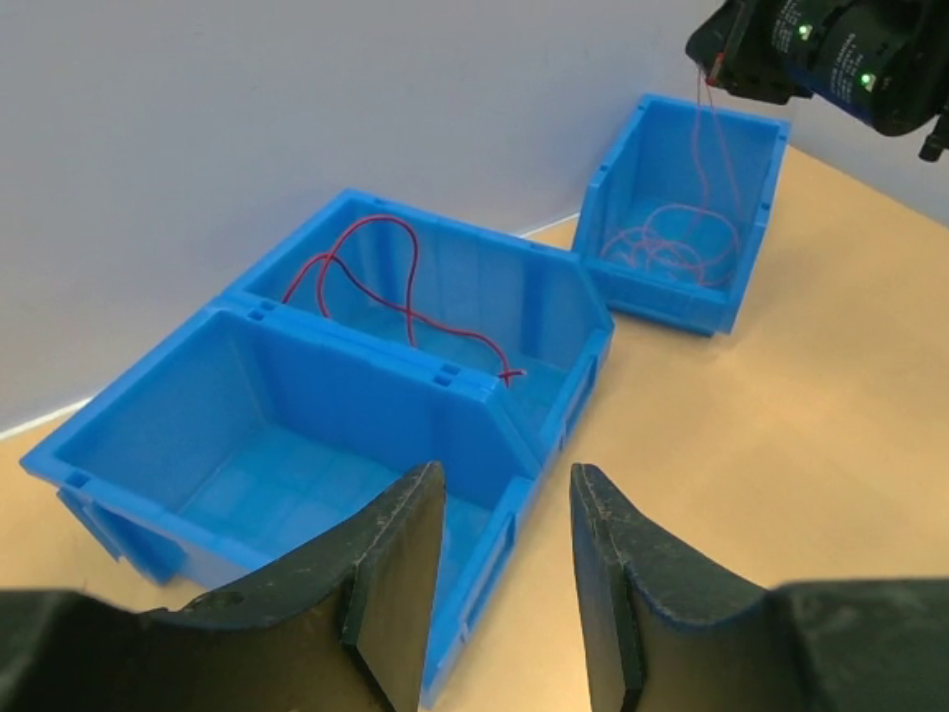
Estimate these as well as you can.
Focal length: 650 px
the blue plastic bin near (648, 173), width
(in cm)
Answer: 14.9 centimeters
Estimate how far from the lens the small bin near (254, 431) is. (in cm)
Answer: 48.1 centimeters
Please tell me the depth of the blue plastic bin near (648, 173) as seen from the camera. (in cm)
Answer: 70.2 centimeters
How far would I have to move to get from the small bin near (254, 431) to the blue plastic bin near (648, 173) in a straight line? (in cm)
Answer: 48.6 centimeters
